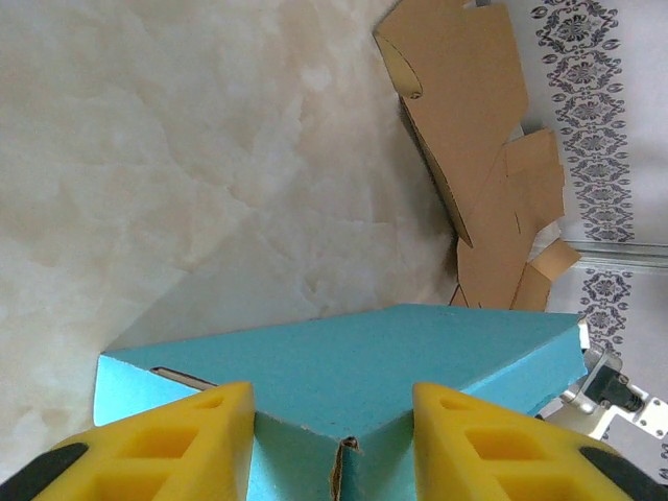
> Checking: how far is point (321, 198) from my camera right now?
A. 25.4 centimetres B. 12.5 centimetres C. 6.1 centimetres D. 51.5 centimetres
A
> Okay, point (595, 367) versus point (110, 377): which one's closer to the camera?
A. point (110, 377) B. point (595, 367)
A
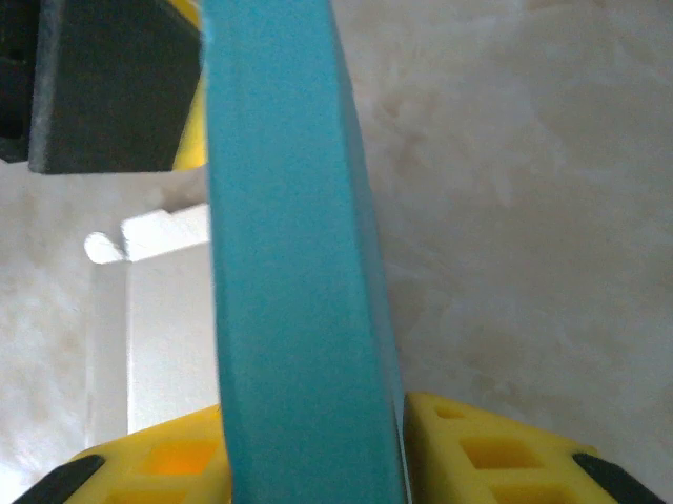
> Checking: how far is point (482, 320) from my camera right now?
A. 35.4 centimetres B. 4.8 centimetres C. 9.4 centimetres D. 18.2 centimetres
D
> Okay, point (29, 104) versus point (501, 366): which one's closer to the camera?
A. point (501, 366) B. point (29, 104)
B
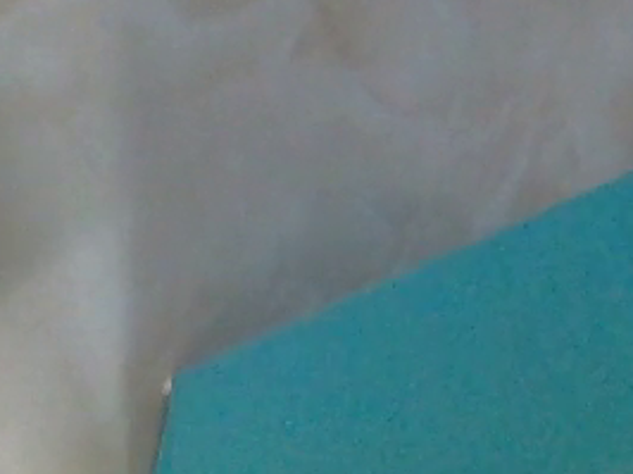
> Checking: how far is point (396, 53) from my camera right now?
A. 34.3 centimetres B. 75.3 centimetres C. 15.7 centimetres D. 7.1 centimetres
C
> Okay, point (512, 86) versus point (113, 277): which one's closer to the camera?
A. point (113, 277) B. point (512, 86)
A
